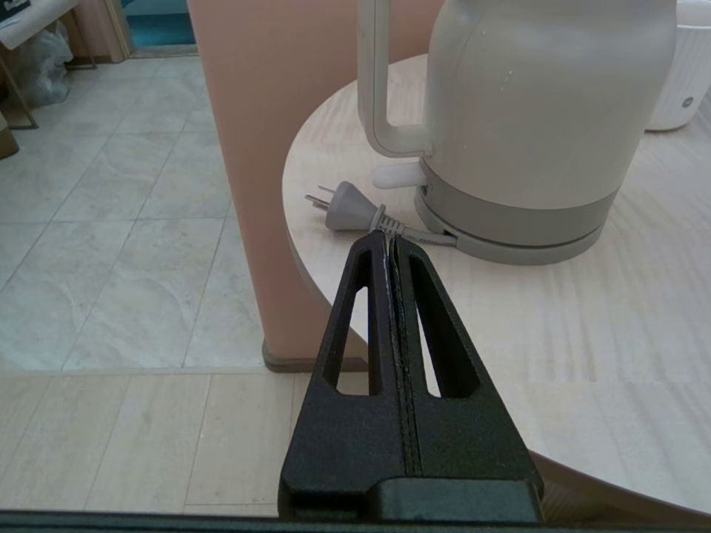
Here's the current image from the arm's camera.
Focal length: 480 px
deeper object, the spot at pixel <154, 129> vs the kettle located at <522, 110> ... spot at pixel <154, 129>
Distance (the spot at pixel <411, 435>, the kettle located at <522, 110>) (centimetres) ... 23.8
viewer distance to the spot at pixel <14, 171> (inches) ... 68.9
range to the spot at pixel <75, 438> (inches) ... 40.7
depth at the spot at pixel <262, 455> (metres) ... 1.014
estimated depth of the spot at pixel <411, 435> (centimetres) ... 7.7
